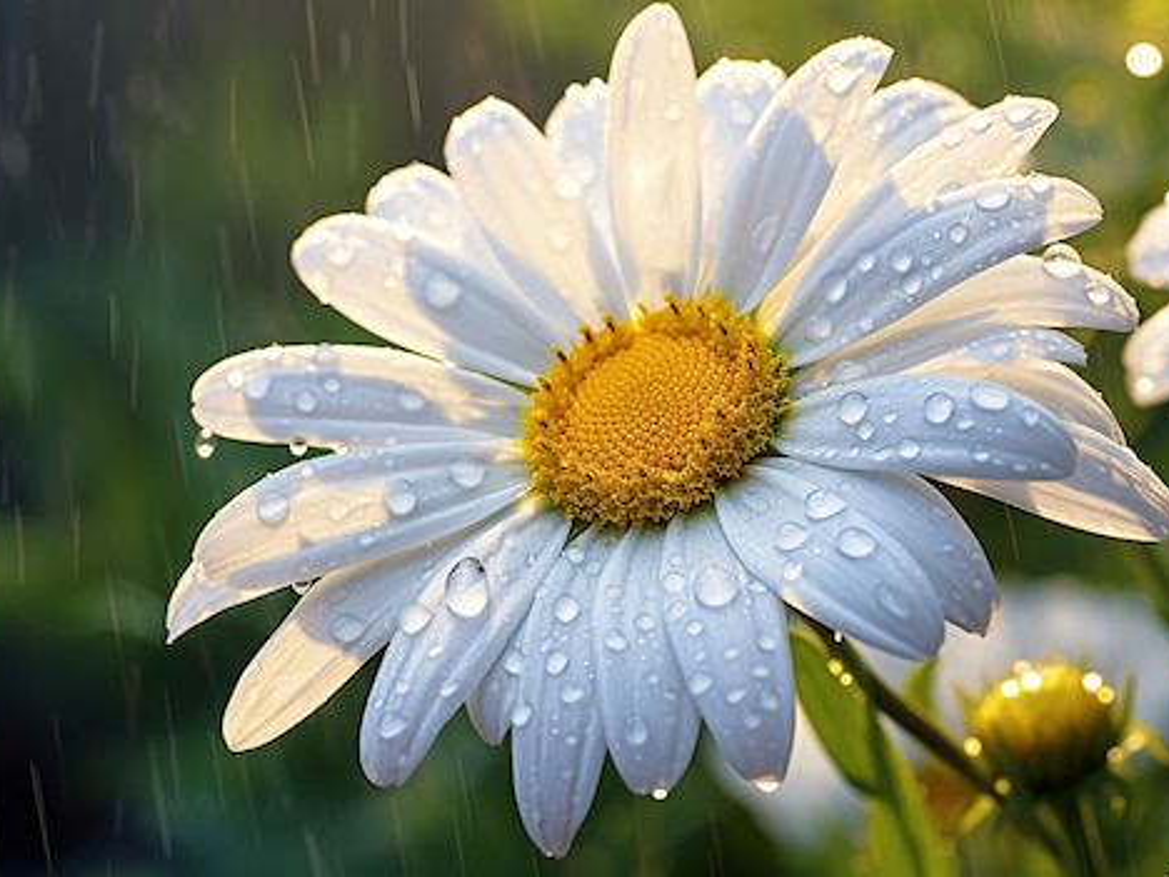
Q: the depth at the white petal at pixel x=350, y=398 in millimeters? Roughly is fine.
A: Around 232 mm
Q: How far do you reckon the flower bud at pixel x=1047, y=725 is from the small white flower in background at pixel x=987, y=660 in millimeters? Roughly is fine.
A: Around 32 mm
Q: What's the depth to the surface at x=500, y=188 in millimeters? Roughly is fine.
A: Around 240 mm
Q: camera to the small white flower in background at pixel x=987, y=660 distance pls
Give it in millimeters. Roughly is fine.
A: Around 261 mm
